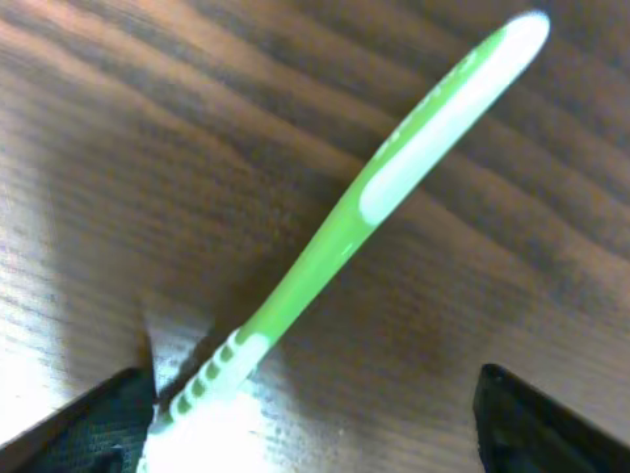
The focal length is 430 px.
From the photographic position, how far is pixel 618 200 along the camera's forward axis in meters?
0.10

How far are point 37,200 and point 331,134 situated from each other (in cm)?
6.2

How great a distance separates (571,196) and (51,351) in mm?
122

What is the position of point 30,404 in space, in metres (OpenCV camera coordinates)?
(-0.065, 0.038, 0.094)

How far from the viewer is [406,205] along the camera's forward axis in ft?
0.31

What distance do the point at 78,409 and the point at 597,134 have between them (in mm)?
118

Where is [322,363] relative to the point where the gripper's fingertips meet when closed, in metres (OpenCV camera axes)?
(0.005, -0.004, 0.005)

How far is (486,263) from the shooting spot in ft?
0.33

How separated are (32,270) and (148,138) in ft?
0.12

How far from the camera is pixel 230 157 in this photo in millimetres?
88

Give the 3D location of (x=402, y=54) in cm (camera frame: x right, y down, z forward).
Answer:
(1.8, -3.7, 8.7)

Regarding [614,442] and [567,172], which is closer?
[614,442]

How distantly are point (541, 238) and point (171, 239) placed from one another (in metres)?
0.08

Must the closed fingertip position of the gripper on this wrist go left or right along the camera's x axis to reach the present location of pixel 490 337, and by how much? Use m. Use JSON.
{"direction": "right", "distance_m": 0.046}

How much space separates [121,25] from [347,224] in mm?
58

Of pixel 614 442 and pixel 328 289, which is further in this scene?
pixel 328 289

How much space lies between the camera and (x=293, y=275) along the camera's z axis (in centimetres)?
8.8

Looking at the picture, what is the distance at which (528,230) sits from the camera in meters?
0.10

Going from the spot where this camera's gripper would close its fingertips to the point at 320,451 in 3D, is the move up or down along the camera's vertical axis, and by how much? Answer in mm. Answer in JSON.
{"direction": "down", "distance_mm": 19}

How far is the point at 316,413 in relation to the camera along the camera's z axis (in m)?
0.10

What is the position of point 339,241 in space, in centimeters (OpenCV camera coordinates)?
(0.5, 0.1, 8.5)

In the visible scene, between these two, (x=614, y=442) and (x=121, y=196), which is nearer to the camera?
(x=614, y=442)

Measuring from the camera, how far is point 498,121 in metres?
0.09

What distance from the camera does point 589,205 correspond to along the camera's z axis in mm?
99

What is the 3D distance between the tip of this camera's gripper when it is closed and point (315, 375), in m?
0.007
